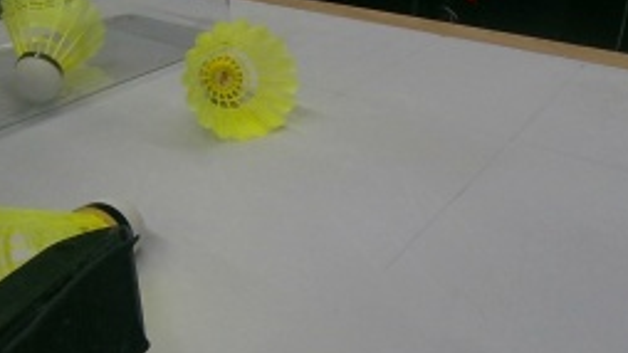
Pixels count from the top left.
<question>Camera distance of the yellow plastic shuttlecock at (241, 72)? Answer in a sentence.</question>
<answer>The distance from the camera to the yellow plastic shuttlecock at (241, 72) is 31.2 cm.</answer>
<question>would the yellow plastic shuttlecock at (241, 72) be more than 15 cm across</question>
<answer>No</answer>
